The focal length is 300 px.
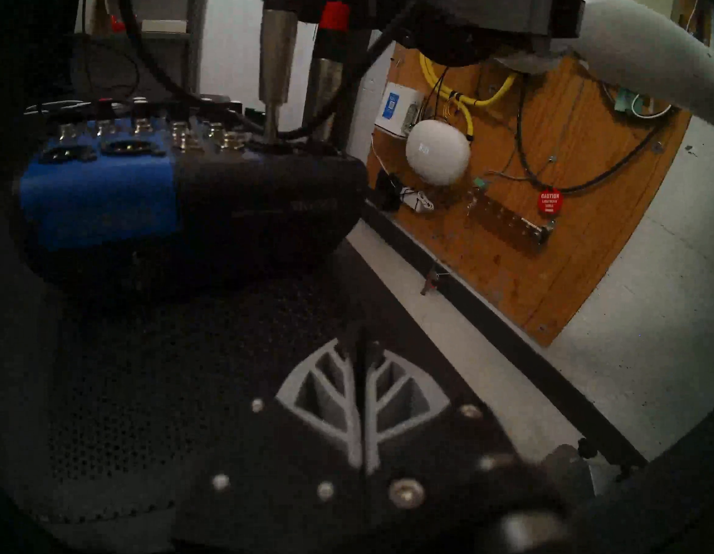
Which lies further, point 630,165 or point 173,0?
point 173,0

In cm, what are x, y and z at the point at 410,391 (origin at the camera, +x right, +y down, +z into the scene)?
(1.6, 3.4, 8.6)

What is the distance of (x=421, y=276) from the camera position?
54.58 inches

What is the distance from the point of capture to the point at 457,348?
106.6 cm

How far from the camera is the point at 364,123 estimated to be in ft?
5.198

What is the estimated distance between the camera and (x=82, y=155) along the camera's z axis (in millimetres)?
87

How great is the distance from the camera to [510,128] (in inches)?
35.30

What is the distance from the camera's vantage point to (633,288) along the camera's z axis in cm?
69.6

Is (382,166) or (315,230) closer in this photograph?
(315,230)

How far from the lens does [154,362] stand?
0.094 m

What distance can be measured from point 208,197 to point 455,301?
1.229 metres

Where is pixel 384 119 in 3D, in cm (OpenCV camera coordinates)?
(12.2, -70.7, 127.8)

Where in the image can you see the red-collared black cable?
[334, 16]

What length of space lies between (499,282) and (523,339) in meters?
0.218

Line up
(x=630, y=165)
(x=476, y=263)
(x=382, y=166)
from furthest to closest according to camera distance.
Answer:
(x=382, y=166)
(x=476, y=263)
(x=630, y=165)

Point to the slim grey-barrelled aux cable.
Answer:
(275, 62)

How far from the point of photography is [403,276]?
1.350 meters

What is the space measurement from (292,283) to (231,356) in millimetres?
48

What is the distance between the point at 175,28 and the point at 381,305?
1506 mm
